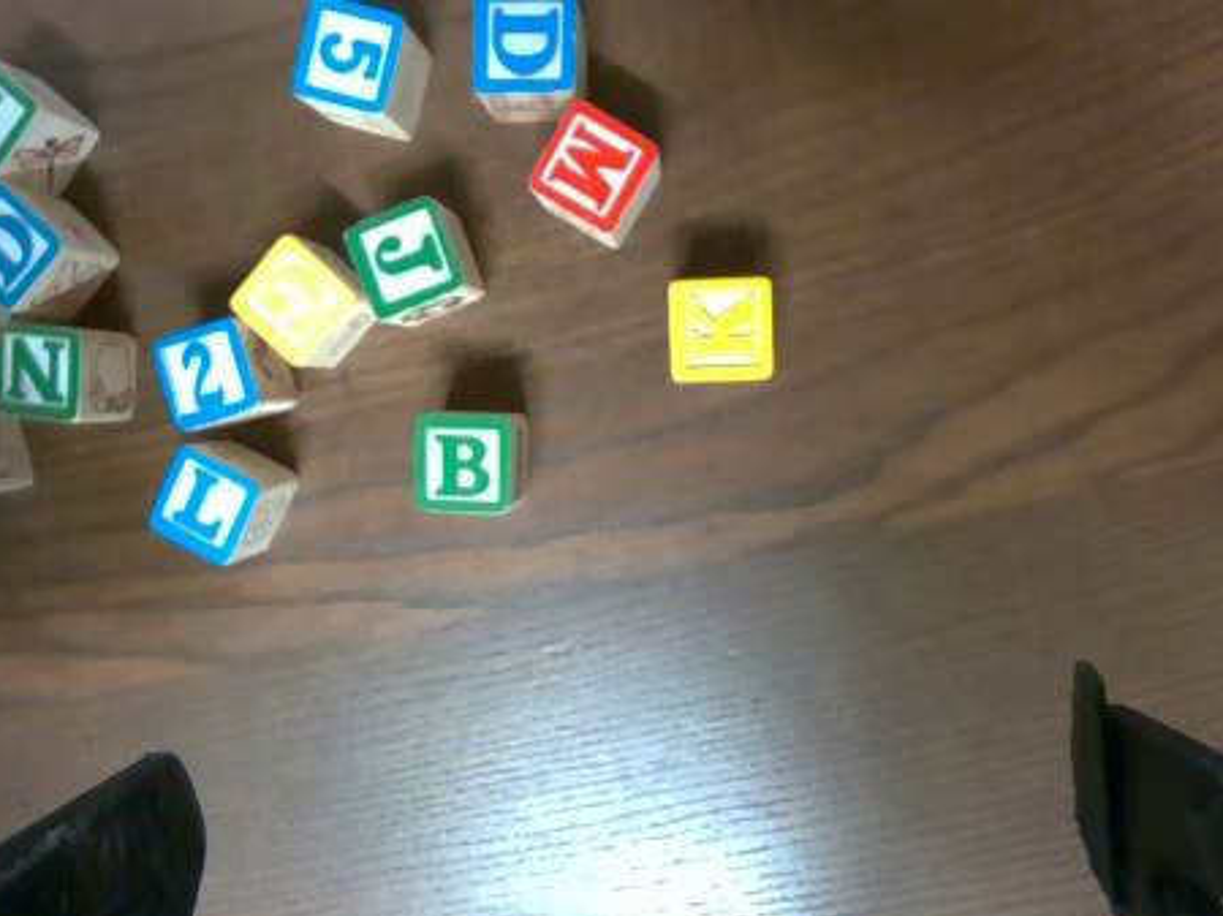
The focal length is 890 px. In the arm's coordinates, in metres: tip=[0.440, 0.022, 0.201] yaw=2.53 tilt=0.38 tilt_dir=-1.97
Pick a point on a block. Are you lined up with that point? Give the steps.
Block: at (599, 172)
Where the gripper would land: (664, 551)
Offset right in the picture ≈ -0.019 m
Offset up in the picture ≈ 0.118 m
Picture right, in the arm's axes = (cos(yaw), sin(yaw)) = (cos(2.53), sin(2.53)) = (-0.819, 0.574)
Picture up, in the arm's axes = (-sin(yaw), cos(yaw)) = (-0.574, -0.819)
Move = offset right * picture right + offset up * picture up = -0.019 * (-0.819, 0.574) + 0.118 * (-0.574, -0.819) = (-0.052, -0.108) m
New position = tip + move = (0.440, 0.022) + (-0.052, -0.108) = (0.388, -0.086) m
Distance to move = sqrt((-0.052)^2 + (-0.108)^2) = 0.120 m
Lined up (within 0.02 m)? 0.120 >= 0.02, so no
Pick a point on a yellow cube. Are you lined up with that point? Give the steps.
Yellow cube: at (303, 303)
Where the gripper would land: (664, 551)
Offset right in the picture ≈ -0.111 m
Offset up in the picture ≈ 0.081 m
Picture right, in the arm's axes = (cos(yaw), sin(yaw)) = (cos(2.53), sin(2.53)) = (-0.819, 0.574)
Picture up, in the arm's axes = (-sin(yaw), cos(yaw)) = (-0.574, -0.819)
Move = offset right * picture right + offset up * picture up = -0.111 * (-0.819, 0.574) + 0.081 * (-0.574, -0.819) = (0.044, -0.130) m
New position = tip + move = (0.440, 0.022) + (0.044, -0.130) = (0.484, -0.108) m
Distance to move = sqrt(0.044^2 + (-0.130)^2) = 0.137 m
Lined up (within 0.02 m)? 0.137 >= 0.02, so no
